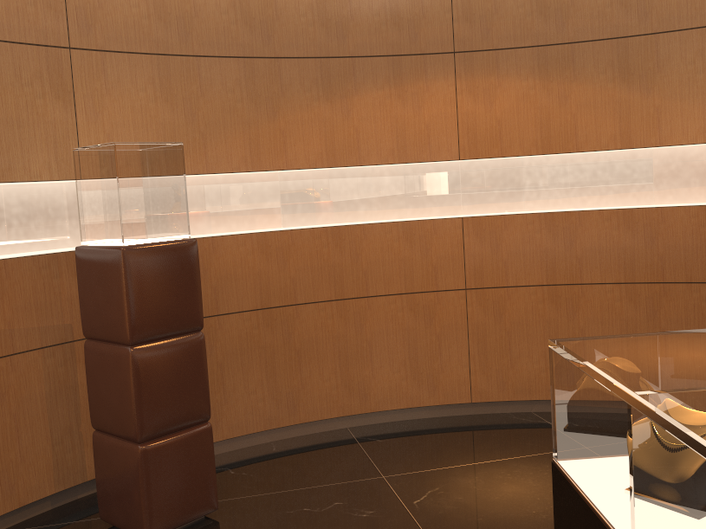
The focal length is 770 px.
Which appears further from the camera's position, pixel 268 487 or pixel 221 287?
pixel 221 287

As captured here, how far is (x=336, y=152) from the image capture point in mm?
5267

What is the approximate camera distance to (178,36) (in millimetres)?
4756

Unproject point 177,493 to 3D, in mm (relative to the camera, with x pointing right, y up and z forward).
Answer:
(-893, -1165, 3914)

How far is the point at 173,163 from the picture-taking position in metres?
3.90

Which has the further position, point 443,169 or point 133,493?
point 443,169

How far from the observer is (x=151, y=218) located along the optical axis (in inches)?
150

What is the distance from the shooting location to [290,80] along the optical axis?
512 cm

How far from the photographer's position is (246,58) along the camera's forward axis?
16.4ft

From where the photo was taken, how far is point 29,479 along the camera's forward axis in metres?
4.20

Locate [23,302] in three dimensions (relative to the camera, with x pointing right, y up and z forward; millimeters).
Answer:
(-1785, -206, 4155)

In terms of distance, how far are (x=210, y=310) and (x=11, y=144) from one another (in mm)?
1577

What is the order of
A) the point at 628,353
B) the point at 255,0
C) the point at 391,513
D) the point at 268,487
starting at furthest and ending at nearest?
the point at 255,0
the point at 268,487
the point at 391,513
the point at 628,353

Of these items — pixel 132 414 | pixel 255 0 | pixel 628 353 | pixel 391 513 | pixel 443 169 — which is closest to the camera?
pixel 628 353

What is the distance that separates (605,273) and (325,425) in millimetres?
2235

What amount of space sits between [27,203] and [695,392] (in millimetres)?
3579

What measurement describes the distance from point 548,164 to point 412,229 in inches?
41.2

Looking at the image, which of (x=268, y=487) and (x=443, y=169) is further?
(x=443, y=169)

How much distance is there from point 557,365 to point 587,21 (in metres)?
3.65

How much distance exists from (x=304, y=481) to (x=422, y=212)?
2.02 meters

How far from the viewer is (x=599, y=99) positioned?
5229 millimetres

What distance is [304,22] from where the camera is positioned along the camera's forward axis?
513 cm

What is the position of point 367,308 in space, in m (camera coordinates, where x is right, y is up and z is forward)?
(0.10, -0.31, 5.42)
